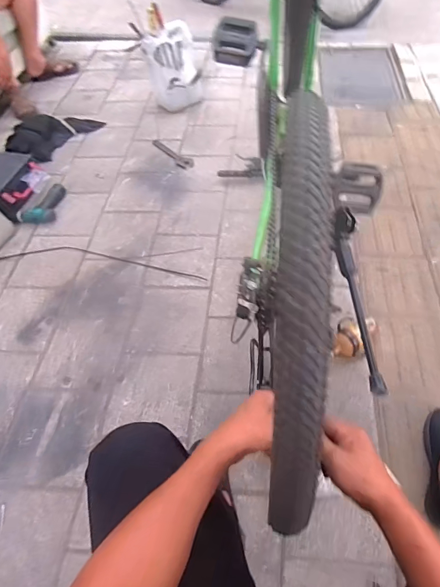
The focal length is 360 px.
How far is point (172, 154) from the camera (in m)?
1.69
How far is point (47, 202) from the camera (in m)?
1.48
